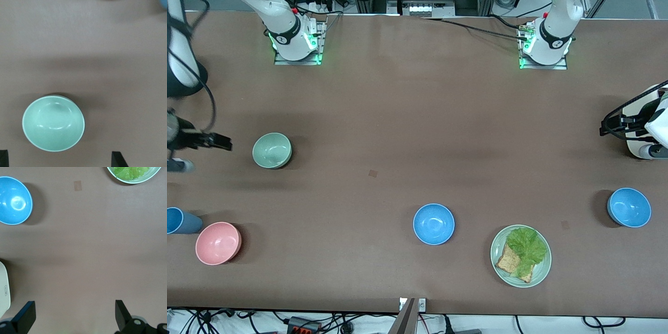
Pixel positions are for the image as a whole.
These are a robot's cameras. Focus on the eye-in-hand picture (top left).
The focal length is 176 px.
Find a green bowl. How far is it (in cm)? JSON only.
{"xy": [54, 123], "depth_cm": 42.7}
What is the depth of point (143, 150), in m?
0.464
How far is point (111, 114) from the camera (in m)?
0.432
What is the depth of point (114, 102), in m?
0.421
